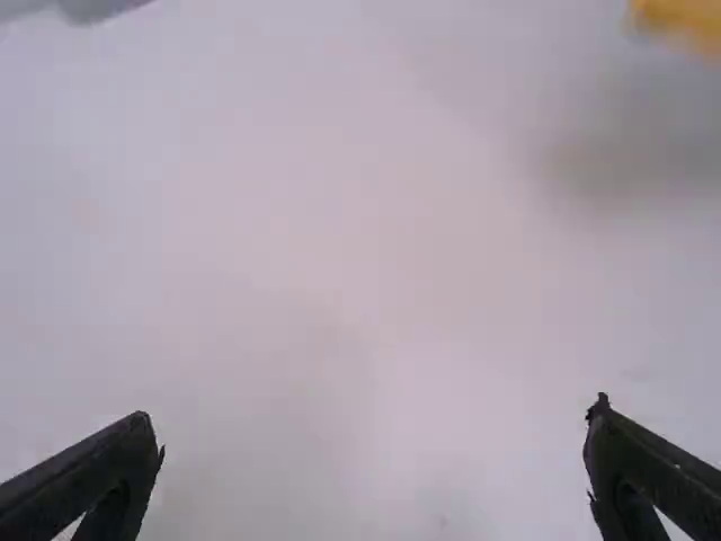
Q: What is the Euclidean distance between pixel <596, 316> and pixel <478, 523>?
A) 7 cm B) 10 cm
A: B
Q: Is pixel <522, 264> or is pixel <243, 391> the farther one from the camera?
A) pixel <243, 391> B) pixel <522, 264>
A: B
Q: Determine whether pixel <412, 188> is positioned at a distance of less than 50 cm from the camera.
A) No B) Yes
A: B
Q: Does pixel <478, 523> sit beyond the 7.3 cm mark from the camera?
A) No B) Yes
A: B
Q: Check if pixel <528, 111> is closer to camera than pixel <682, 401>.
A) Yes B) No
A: B
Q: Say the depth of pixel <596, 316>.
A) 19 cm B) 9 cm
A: A
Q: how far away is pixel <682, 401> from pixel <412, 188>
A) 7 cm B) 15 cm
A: B
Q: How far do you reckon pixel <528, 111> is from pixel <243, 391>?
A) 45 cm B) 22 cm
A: B
